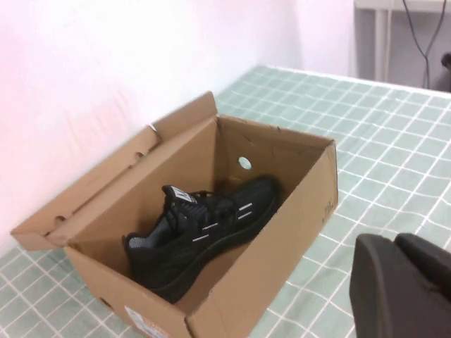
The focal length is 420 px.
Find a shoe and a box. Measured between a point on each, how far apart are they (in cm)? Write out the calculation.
Shoe: pixel (205, 225), depth ≈ 57.5 cm
Box: pixel (282, 240), depth ≈ 52.2 cm
Gap in the image plane ≈ 9.7 cm
Depth gap = 57.5 − 52.2 = 5.3 cm
Straight-line distance = √(gap in the image plane² + depth gap²) = √(9.7² + 5.3²) = 11.1 cm
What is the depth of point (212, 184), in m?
0.726
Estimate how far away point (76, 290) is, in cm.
63.6
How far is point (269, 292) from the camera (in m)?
0.533
